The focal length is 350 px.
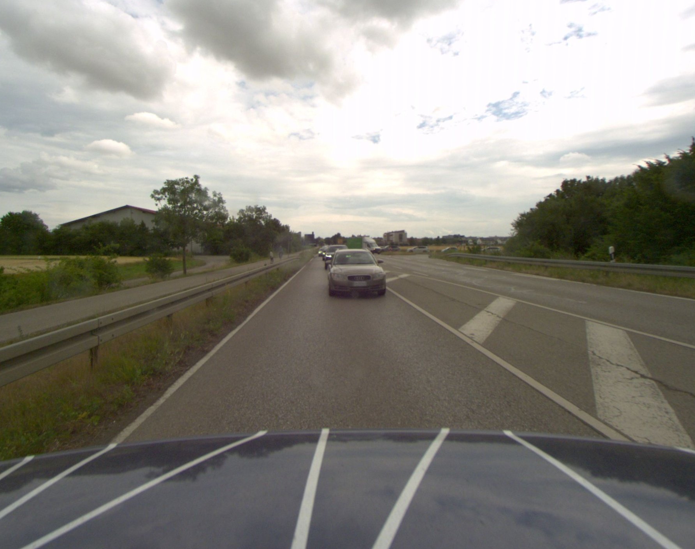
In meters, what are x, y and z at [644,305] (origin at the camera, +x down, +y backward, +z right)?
(0.74, -9.41, 7.36)

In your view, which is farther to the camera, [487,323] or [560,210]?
[560,210]

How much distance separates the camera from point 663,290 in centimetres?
1058

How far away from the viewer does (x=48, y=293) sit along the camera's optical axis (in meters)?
12.3

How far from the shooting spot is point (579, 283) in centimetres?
1395

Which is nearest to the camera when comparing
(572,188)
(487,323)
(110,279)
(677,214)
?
(487,323)

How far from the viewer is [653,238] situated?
66.2 feet

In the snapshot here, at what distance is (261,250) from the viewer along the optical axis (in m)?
53.7

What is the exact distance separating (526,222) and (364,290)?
25.4 metres

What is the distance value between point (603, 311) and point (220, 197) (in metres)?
22.2

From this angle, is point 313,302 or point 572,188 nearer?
point 313,302

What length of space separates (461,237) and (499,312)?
50.6 m

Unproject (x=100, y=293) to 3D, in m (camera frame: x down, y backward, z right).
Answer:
(0.79, -14.34, -10.42)

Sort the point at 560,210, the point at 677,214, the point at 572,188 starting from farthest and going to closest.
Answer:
the point at 572,188 > the point at 560,210 > the point at 677,214

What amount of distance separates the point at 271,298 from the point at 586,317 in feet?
27.4

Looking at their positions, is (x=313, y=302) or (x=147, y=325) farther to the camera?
(x=313, y=302)

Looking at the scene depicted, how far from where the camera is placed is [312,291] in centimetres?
1319

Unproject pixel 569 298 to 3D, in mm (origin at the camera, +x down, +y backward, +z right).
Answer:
(654, -10642, 6314)

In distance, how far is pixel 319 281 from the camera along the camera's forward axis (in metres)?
16.8

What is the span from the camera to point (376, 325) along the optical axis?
7.53 metres

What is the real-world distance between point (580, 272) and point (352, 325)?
11.8 metres

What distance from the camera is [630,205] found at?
19514 millimetres

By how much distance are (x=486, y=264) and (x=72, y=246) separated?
6451 cm
